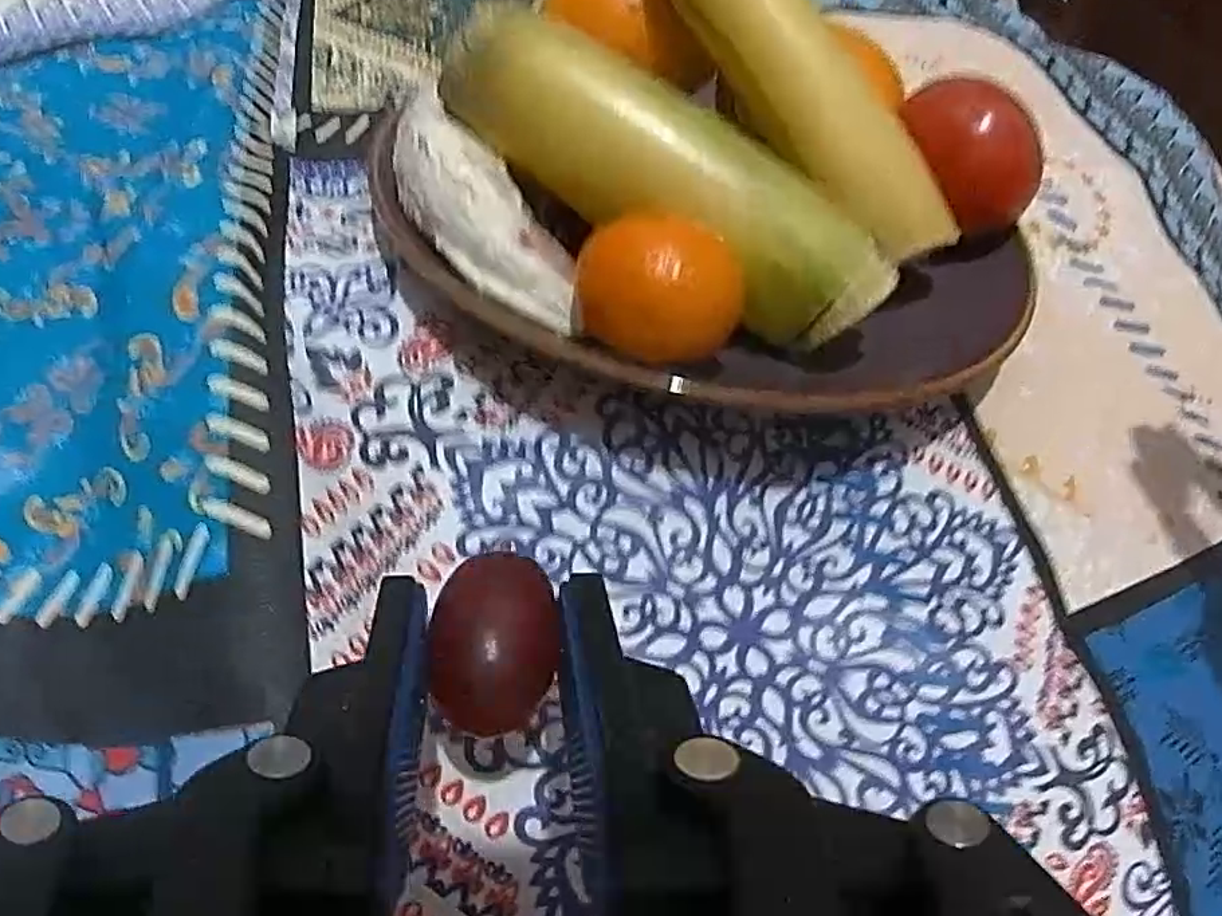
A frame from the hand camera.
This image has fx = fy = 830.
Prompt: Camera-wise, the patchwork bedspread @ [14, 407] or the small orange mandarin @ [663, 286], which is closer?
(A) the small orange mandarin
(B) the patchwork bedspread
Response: (A) the small orange mandarin

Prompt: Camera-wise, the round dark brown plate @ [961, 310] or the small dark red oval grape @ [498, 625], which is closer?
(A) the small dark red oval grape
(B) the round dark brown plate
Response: (A) the small dark red oval grape

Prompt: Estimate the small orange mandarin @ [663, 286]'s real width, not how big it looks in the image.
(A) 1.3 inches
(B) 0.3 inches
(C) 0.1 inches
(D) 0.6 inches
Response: (A) 1.3 inches

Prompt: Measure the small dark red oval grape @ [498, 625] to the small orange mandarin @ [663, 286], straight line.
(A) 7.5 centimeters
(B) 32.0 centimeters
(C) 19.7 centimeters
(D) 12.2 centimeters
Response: (A) 7.5 centimeters

